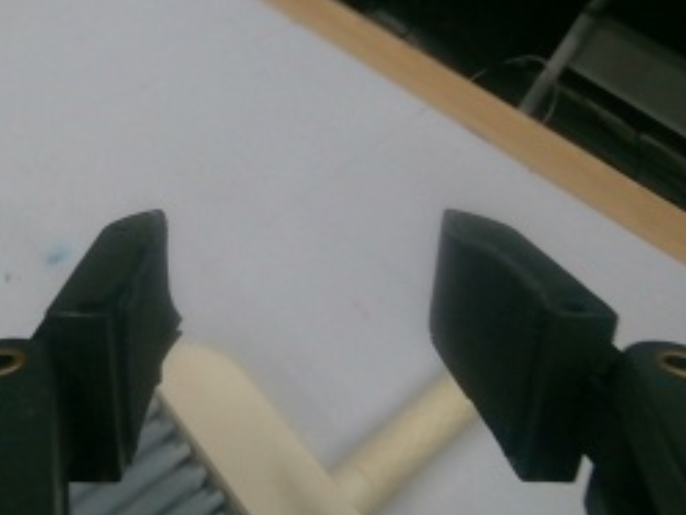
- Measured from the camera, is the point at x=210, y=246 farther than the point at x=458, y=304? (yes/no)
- Yes
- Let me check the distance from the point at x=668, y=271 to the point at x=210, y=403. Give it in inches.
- The distance is about 11.1 inches.
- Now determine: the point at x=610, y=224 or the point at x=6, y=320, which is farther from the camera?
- The point at x=610, y=224 lies farther out.
